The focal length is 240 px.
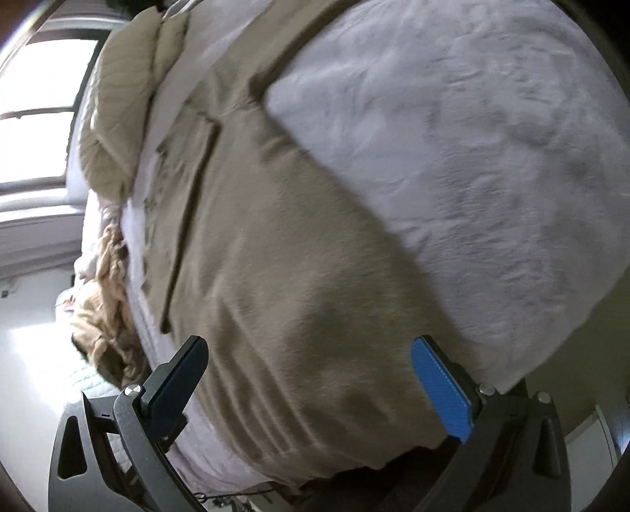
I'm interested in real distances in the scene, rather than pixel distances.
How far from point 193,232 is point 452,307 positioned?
0.932 ft

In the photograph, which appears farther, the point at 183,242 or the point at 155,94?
the point at 155,94

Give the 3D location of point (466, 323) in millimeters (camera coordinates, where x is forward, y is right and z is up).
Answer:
(107, 82, -28)

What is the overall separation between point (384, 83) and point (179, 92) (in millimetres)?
398

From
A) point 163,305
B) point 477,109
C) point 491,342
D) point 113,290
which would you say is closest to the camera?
point 477,109

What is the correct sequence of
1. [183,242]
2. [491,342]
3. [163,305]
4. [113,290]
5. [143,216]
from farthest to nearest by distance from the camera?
[113,290]
[143,216]
[163,305]
[183,242]
[491,342]

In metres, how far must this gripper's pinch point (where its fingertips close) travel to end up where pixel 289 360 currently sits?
0.053

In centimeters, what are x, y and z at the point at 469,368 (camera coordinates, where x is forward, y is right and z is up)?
(10.9, 9.1, -5.6)

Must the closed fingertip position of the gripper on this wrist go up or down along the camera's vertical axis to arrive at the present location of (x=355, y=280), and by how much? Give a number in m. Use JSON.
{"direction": "up", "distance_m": 0.030}

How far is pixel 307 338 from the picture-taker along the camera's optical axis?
0.159m

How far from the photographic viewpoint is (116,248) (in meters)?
0.620

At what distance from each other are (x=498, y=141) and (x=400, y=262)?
8.3cm

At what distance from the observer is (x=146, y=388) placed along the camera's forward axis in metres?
0.064

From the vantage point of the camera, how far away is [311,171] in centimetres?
15.5

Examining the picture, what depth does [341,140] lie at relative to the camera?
14.2 centimetres

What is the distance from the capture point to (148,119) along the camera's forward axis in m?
0.406

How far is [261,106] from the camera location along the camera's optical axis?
0.628 ft

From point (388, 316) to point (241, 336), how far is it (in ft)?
0.487

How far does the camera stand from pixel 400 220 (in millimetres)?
123

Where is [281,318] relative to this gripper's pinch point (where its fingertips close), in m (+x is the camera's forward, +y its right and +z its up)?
(0.046, -0.021, 0.001)

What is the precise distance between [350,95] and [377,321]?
14.2 centimetres

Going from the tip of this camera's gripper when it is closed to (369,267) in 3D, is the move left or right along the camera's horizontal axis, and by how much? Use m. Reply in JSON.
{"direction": "right", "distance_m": 0.031}

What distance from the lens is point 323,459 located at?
0.588ft

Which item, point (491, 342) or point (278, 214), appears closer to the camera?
point (491, 342)

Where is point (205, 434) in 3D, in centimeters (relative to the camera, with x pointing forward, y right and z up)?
(39.7, -22.0, -34.9)

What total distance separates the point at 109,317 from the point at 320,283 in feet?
2.979

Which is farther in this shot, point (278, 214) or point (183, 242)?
point (183, 242)
